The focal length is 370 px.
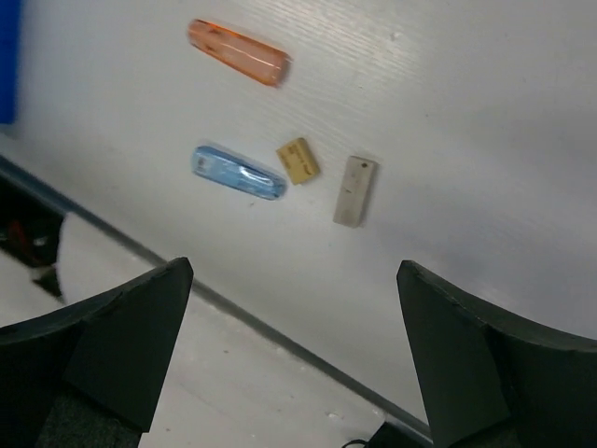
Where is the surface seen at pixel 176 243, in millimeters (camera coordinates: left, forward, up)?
(132, 372, -22)

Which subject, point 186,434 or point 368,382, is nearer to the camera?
point 368,382

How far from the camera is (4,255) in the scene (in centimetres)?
48.6

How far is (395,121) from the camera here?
0.264 m

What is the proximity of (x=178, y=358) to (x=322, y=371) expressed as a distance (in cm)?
17.7

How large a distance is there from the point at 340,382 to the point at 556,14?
33.1cm

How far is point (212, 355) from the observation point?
399 millimetres

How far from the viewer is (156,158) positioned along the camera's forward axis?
0.348m

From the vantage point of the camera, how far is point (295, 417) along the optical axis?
38.6cm

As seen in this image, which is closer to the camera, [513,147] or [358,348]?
[513,147]

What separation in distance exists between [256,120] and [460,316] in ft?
0.821

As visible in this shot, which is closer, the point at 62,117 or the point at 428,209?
the point at 428,209

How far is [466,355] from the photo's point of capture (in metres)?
0.085

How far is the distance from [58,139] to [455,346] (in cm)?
43.8

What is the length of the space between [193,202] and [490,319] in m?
0.306

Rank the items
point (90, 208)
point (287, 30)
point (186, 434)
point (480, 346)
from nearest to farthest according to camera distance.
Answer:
point (480, 346), point (287, 30), point (90, 208), point (186, 434)

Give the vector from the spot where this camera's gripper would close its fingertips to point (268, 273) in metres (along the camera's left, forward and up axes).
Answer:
(0.030, 0.195, -0.029)

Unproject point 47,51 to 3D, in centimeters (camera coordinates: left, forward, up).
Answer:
(25.4, 35.4, 16.6)

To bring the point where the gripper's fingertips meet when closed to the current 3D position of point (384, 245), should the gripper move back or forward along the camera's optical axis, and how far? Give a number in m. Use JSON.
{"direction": "forward", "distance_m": 0.147}

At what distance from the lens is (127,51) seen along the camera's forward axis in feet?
1.060

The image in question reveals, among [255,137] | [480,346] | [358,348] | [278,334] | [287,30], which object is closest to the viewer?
[480,346]

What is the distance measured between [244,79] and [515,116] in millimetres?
200

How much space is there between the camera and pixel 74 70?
0.350 metres

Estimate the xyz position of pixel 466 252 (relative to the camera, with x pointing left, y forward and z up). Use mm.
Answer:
(-121, 275, -23)

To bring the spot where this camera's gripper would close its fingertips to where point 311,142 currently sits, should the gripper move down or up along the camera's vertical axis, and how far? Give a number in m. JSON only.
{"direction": "up", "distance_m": 0.082}

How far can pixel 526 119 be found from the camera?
23.5 centimetres

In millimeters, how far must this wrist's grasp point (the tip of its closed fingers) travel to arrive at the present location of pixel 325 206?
159
